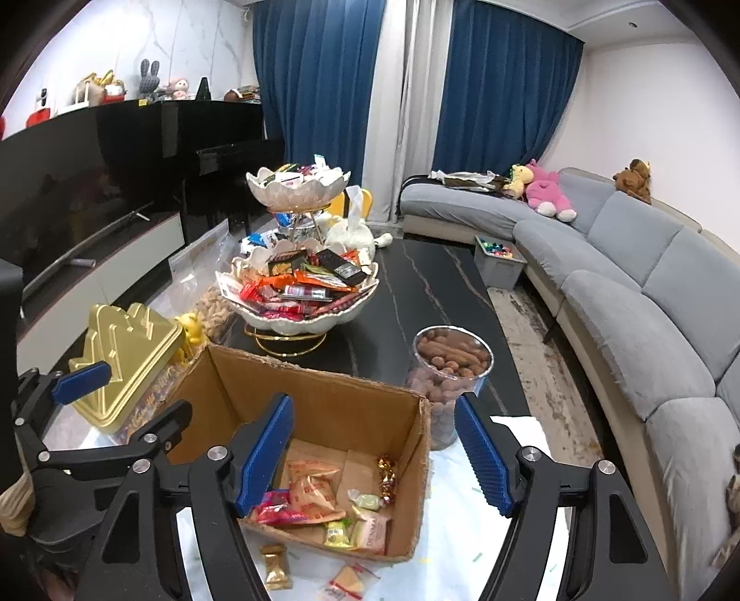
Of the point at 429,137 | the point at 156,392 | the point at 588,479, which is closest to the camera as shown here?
the point at 588,479

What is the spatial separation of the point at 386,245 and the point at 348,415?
0.70 metres

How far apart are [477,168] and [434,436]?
98.89 inches

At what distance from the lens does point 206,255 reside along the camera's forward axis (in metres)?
0.49

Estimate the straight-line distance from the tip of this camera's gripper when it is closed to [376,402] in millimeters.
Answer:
137

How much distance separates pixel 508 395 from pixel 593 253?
1.32m

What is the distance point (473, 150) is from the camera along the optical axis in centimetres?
207.7

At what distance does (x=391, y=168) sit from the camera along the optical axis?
2.17 meters

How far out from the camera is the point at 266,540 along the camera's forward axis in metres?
0.23

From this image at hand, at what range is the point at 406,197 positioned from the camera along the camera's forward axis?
5.612 ft

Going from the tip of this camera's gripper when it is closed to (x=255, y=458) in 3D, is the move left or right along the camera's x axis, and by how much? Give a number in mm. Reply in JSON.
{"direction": "left", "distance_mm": 38}

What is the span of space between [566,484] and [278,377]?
0.26m

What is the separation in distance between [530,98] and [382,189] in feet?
5.43

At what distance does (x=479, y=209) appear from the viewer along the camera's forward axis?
160.4cm

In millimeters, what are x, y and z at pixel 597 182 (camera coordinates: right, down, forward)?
(1695, -1031, 1477)

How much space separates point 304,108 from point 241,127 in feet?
1.85

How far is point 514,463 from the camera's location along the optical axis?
2.83 inches

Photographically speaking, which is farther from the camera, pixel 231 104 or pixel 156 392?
pixel 231 104

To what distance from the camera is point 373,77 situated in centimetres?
172.5

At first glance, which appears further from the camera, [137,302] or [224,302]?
[137,302]

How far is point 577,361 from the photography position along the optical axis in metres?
1.10

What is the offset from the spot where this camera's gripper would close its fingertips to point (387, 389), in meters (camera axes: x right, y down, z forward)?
(0.011, 0.027, 0.119)

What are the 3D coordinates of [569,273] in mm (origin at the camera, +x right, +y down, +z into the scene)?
(829, -189, 996)

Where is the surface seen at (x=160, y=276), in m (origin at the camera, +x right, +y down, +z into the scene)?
(-1.222, -0.241, 1.284)

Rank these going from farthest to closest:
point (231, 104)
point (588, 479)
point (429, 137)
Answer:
point (429, 137), point (231, 104), point (588, 479)

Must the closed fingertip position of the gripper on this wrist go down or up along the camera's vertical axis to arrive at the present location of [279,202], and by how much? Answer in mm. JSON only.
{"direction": "up", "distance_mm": 233}

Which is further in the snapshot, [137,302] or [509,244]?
[509,244]
